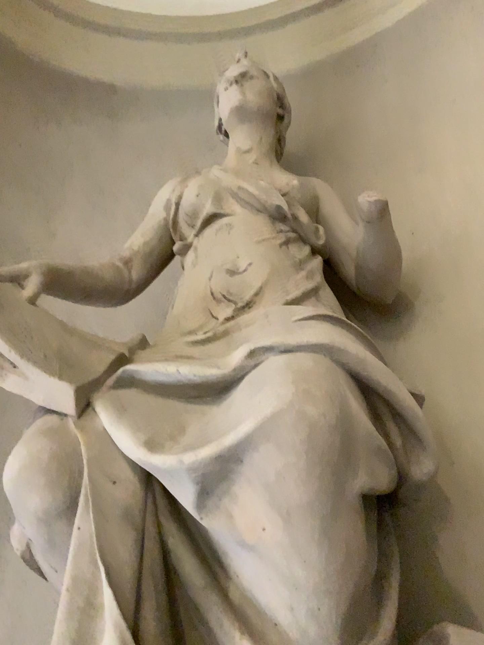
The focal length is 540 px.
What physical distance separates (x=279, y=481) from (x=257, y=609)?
30 centimetres

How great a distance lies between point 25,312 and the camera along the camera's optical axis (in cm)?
153

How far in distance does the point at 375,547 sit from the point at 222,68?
10.9ft

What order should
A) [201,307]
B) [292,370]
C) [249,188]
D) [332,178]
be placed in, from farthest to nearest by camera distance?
1. [332,178]
2. [249,188]
3. [201,307]
4. [292,370]

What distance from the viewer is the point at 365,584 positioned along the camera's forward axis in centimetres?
119

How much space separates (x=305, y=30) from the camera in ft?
11.3

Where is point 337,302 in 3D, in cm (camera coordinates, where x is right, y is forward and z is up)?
(43, 246, 8)

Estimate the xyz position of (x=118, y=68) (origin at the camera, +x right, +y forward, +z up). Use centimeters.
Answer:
(-82, 354, 166)

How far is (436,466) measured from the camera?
2021mm

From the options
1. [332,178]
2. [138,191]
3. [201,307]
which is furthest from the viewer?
[138,191]

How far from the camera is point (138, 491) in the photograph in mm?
1216

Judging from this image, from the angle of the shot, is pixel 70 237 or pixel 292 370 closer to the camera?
pixel 292 370

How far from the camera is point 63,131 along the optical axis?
3.22 m

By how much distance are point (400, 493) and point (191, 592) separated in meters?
0.78

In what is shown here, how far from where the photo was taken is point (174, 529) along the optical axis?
3.99 ft

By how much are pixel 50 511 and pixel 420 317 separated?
170cm

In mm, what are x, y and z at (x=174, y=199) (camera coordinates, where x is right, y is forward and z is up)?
(-299, 2338, 528)

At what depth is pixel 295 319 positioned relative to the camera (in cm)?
149

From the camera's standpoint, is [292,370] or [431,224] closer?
[292,370]

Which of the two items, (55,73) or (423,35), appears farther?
(55,73)

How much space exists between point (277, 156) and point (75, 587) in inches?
99.2

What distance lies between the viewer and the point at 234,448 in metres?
1.04

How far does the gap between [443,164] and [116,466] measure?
2.11 m
